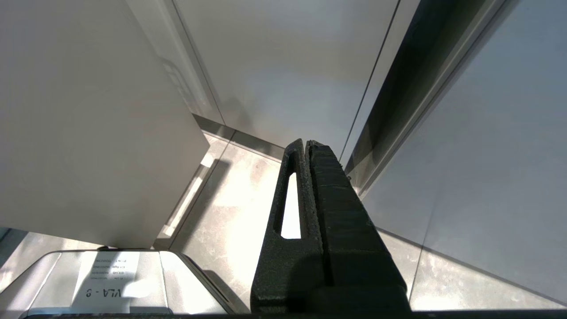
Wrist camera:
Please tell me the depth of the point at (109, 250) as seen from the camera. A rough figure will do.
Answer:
approximately 20 in
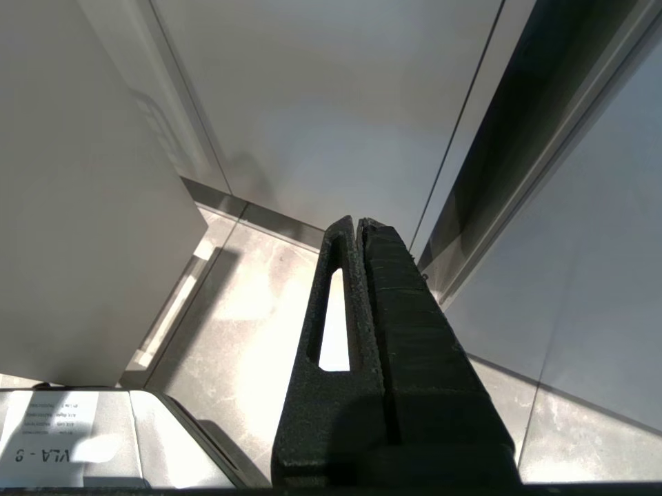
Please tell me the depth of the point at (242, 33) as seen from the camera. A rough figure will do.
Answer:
approximately 16 in
